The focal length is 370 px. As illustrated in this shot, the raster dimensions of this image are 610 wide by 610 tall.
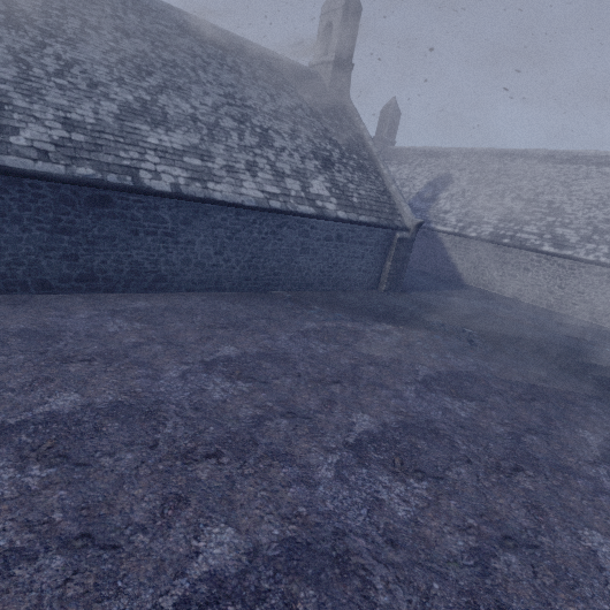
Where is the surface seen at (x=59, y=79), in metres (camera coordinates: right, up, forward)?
(-6.37, 5.79, 9.70)

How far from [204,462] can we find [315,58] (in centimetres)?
2061

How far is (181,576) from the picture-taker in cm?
316

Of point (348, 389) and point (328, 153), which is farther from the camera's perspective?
point (328, 153)

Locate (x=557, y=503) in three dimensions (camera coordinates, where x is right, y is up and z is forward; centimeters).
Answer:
(355, -281, 516)

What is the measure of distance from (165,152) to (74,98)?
243 centimetres

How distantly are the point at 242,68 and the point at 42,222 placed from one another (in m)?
10.5

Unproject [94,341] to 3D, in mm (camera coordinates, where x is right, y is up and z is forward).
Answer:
(-4209, -736, 7170)

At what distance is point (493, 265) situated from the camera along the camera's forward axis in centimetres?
2270

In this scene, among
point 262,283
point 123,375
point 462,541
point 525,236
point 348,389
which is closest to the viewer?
point 462,541

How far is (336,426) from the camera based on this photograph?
234 inches

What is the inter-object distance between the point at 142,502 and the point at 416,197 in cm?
2878

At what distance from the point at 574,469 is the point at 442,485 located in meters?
2.73

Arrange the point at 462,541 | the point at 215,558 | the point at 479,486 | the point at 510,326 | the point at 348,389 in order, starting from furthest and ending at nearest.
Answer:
the point at 510,326
the point at 348,389
the point at 479,486
the point at 462,541
the point at 215,558

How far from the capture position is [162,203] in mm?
10144

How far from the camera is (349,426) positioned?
6.01 m

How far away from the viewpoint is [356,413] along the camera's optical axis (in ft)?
21.1

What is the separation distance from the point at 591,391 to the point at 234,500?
9878mm

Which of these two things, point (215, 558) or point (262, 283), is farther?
point (262, 283)

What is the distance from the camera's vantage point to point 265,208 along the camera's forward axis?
11958mm

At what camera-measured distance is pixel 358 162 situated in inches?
665

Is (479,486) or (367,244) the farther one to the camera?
(367,244)

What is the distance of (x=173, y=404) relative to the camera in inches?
222
